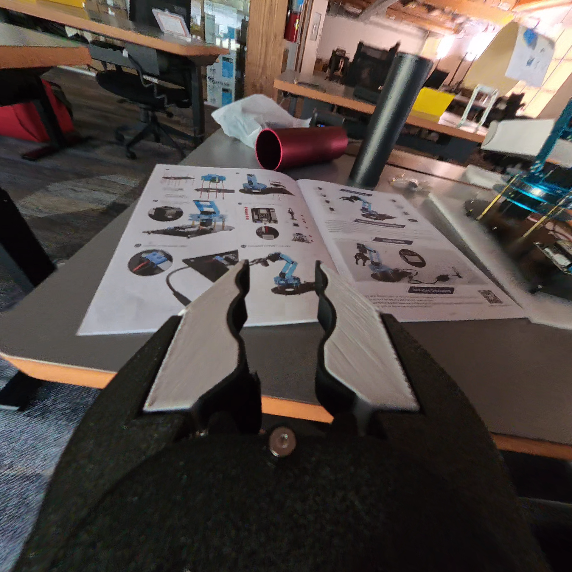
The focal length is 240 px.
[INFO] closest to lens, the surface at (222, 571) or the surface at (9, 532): The surface at (222, 571)
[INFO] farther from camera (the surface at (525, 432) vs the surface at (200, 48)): The surface at (200, 48)
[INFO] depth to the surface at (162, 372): 7.0 cm
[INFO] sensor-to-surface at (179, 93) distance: 180.2 cm
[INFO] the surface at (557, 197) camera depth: 34.4 cm
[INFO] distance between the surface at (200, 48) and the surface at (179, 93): 75.7 cm
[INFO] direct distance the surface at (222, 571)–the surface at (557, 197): 53.2 cm
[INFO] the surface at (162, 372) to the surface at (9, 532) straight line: 93.2 cm
